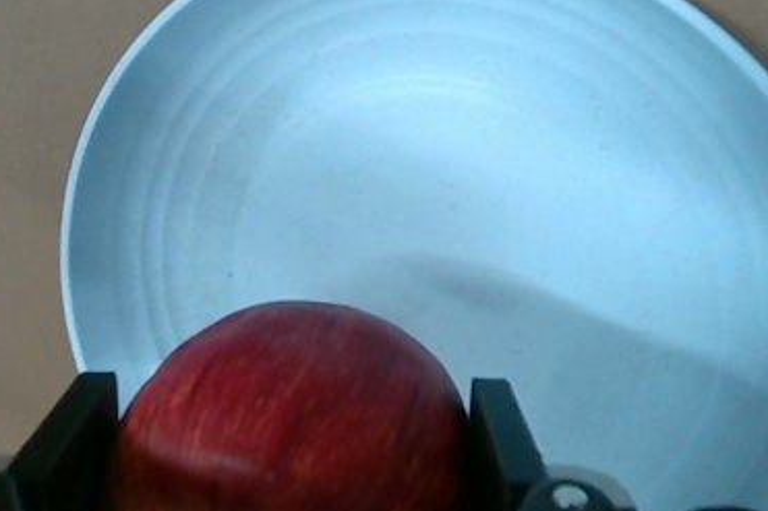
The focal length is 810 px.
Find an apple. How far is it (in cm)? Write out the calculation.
Pixel: (286, 449)
Edges: (112, 463), (468, 463)
Apparent size = 468 − 112 = 356 px
Physical size ≈ 6.0 cm
Distance = focal length × physical size ÷ apparent size = 810 × 6.0 ÷ 356 = 13.7 cm
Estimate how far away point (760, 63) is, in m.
0.177
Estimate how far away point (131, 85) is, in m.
0.207
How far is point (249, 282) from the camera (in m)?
0.228
